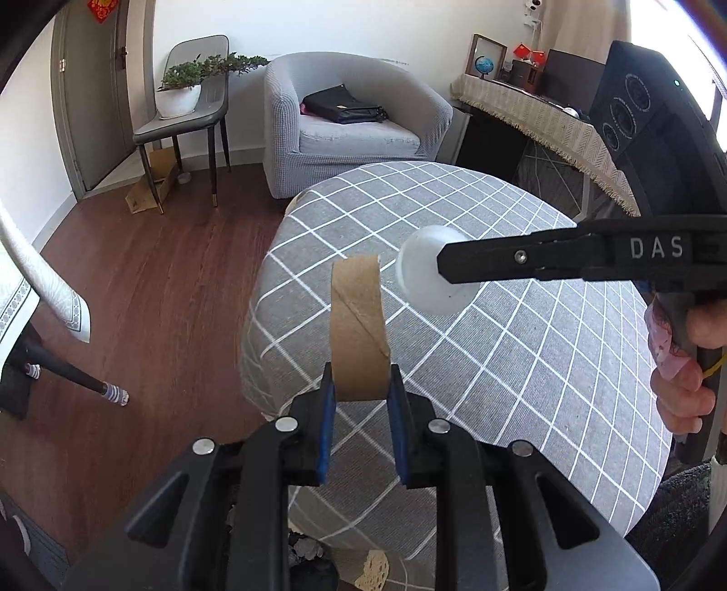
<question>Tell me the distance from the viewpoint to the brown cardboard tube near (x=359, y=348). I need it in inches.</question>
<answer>Looks like 4.2in.</answer>
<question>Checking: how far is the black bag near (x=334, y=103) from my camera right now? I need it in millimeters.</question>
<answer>990mm, roughly.</answer>
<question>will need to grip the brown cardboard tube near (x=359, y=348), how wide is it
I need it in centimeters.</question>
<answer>The brown cardboard tube near (x=359, y=348): about 2.2cm.</answer>
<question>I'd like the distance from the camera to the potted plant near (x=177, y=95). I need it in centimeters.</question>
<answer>The potted plant near (x=177, y=95) sits about 73.3cm away.</answer>
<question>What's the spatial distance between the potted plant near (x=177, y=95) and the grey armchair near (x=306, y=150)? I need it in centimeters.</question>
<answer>The distance is about 68.4cm.</answer>
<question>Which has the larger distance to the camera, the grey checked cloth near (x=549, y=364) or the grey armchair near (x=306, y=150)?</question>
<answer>It would be the grey armchair.</answer>
